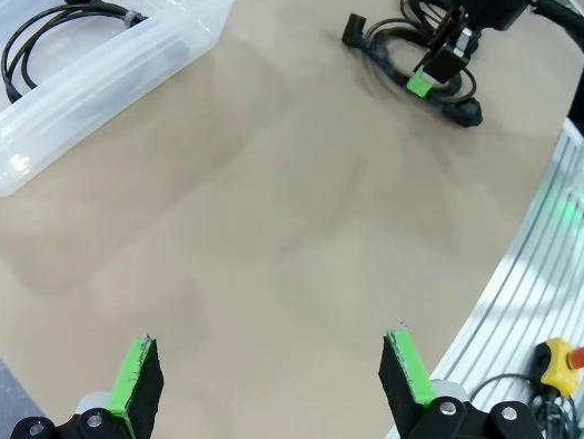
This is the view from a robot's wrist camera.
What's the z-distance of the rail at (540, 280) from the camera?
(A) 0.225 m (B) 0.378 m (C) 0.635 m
(C) 0.635 m
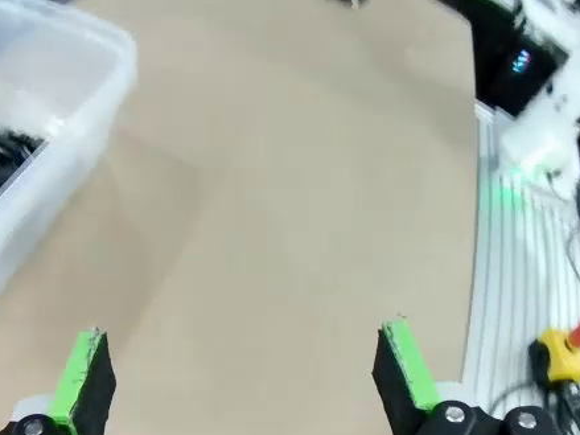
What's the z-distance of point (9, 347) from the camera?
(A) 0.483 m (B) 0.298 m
(B) 0.298 m
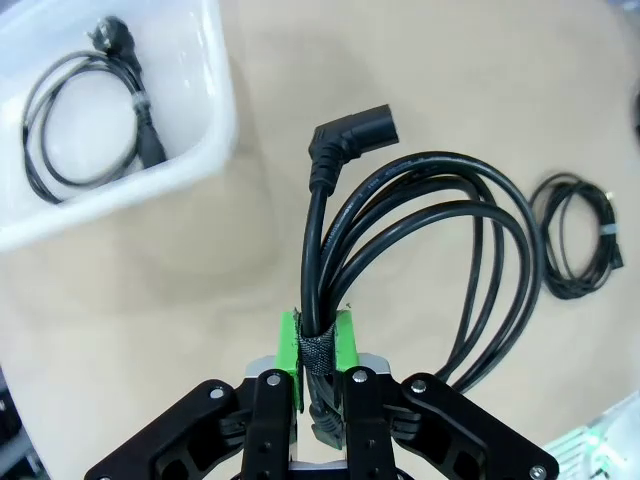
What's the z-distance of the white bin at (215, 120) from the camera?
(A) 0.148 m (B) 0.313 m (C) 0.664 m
(B) 0.313 m
